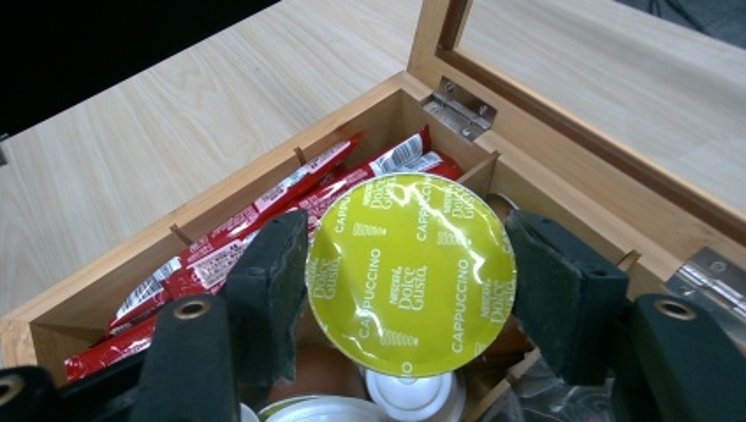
### To get the box at pixel <563, 169> more centred, should the arm rotate the camera a bit left?
no

### If the photo were flipped horizontally, which side would the box at pixel <563, 169> be on, left or right?
left

